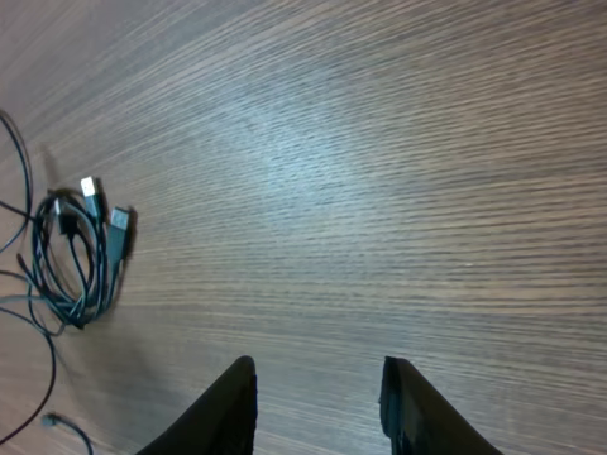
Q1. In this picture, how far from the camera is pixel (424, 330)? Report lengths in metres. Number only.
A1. 0.178

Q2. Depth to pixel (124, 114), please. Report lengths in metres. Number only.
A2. 0.278

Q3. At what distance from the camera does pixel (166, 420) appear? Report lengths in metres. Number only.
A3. 0.312

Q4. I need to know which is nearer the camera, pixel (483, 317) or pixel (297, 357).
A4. pixel (483, 317)

